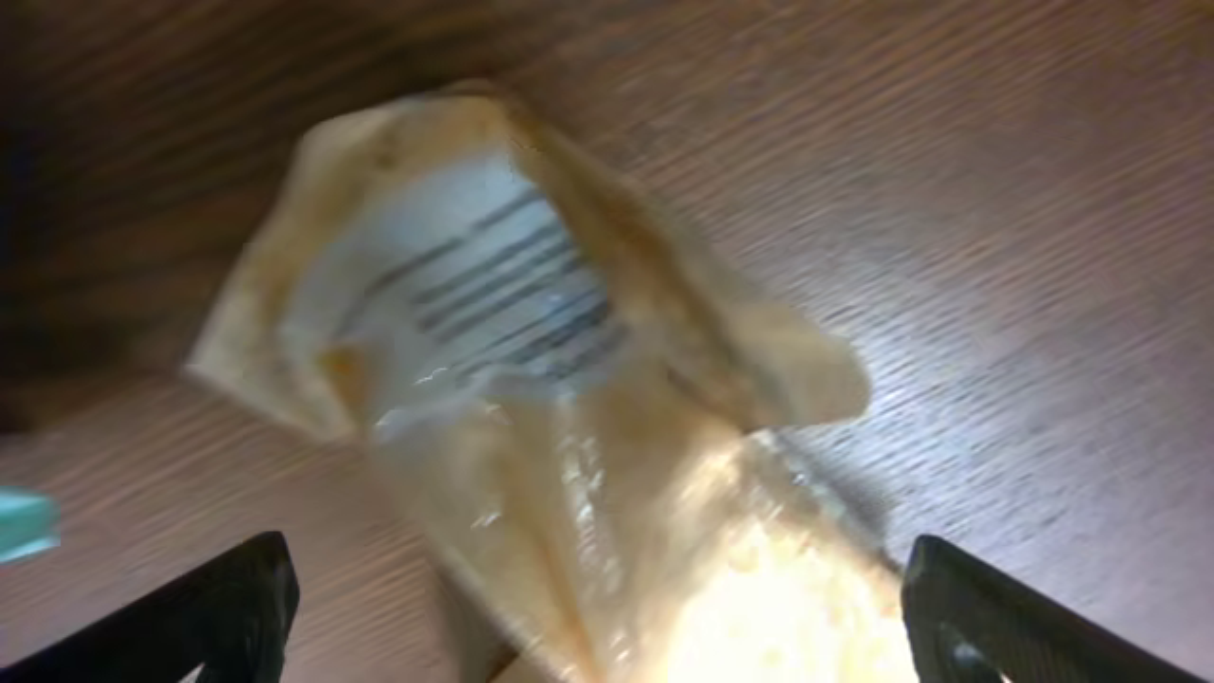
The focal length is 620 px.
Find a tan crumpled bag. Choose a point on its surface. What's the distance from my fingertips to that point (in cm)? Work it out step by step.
Where the fingertips would meet: pixel (600, 565), depth: about 9.5 cm
Tan crumpled bag: pixel (551, 418), depth: about 13.6 cm
Forward = object depth - fingertip depth = 13.6 - 9.5 = 4.1 cm
Right of the fingertips: about -1.1 cm
Down from the fingertips: about -1.7 cm
Distance = sqrt(forward^2 + right^2 + down^2) = sqrt(4.1^2 + (-1.1)^2 + (-1.7)^2) = 4.6 cm
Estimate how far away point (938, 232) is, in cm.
13.3
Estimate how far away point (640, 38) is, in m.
0.12
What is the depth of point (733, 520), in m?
0.14
